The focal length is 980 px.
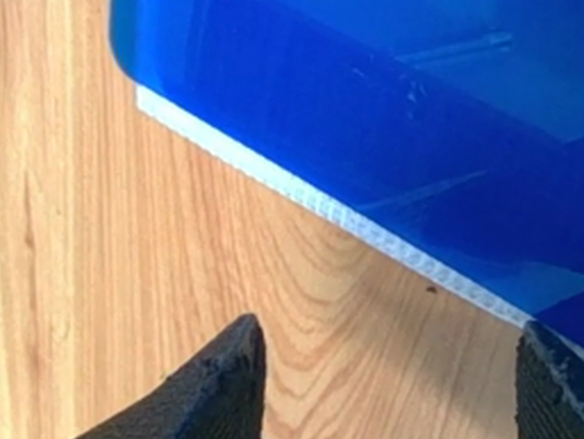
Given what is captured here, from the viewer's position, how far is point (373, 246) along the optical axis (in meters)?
0.163

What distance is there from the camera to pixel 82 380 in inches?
9.82

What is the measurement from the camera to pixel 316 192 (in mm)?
168

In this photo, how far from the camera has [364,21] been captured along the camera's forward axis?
14.7cm

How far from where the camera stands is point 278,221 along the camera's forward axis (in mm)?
178

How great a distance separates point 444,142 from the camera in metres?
0.145

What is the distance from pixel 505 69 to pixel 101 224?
11.2 cm

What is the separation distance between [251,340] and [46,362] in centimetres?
13.6

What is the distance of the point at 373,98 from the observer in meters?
0.152

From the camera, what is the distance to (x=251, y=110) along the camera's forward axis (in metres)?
0.172

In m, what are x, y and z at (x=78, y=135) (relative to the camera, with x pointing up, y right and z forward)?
(0.018, -0.044, 0.211)

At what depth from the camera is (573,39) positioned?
124 millimetres

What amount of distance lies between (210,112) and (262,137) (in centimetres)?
1.3

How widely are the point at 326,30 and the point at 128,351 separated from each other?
0.106m

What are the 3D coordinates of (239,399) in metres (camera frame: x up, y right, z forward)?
(-0.022, -0.006, 0.120)

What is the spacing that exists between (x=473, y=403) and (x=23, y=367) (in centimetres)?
14.7

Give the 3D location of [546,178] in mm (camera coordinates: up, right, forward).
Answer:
(6, 36, 135)
